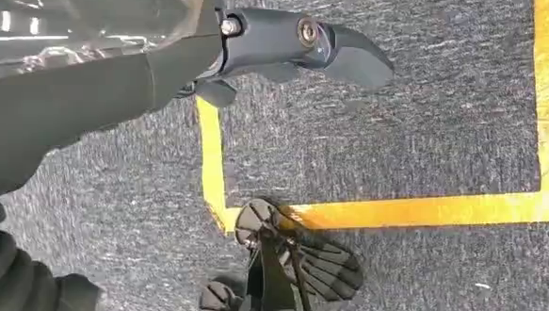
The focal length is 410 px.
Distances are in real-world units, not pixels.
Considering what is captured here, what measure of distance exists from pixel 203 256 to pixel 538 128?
0.518 m

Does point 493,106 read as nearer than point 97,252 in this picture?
Yes

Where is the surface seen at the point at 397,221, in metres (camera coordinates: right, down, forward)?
(0.171, 0.092, 0.546)

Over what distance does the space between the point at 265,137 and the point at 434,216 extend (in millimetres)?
261

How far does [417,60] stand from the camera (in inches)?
19.87

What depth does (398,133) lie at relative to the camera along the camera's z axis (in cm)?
52.7

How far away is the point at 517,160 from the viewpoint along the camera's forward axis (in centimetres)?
48.3

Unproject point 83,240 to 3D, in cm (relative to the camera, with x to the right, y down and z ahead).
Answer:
(-35.4, 15.9, 75.5)

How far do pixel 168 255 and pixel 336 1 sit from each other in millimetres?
485

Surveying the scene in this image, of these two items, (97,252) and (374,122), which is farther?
(97,252)

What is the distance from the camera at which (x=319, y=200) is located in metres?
0.582

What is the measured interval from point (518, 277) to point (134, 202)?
59.8 cm

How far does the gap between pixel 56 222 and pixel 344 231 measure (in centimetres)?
54.9

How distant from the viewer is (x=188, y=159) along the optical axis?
646 mm

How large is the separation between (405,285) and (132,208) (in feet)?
1.524

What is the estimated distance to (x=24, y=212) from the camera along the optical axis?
0.794 m

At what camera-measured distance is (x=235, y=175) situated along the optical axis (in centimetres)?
62.2

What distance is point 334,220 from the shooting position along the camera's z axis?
1.894ft

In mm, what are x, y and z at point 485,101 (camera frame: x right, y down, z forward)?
(259, -66, 485)

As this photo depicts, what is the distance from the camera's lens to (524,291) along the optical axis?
19.82 inches
